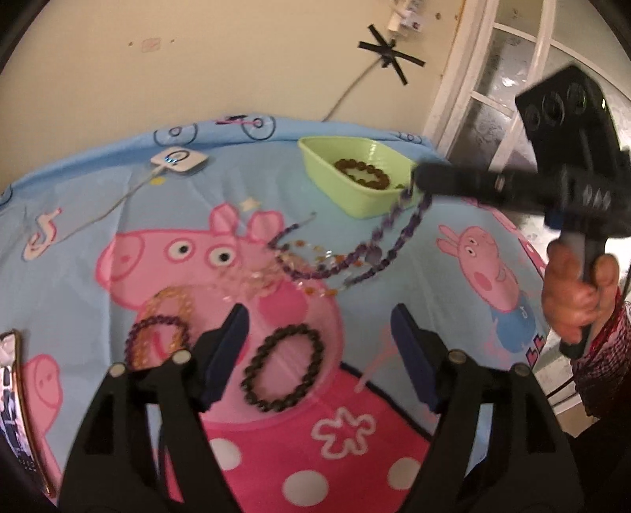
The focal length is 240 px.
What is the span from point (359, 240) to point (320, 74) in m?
0.38

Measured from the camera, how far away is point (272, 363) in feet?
0.53

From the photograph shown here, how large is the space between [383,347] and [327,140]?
320mm

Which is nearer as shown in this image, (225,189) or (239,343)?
(239,343)

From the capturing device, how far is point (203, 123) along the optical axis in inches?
13.75

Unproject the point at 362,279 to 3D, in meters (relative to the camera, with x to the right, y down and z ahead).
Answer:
(0.045, 0.022, 0.232)

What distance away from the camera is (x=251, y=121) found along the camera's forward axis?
39.1 cm

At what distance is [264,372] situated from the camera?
0.15 m

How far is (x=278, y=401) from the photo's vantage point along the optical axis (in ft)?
0.46

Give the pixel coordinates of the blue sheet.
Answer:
(77, 244)

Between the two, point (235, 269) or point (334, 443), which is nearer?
point (334, 443)

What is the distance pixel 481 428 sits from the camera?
13.8cm

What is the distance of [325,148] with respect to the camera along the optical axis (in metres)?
0.37

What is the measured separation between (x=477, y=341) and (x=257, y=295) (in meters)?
0.23

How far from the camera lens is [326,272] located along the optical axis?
0.23 metres

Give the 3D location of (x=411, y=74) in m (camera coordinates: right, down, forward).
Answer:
(0.255, -0.481, 0.479)

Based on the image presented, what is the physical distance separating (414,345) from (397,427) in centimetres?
10.9

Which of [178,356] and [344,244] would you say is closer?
[178,356]
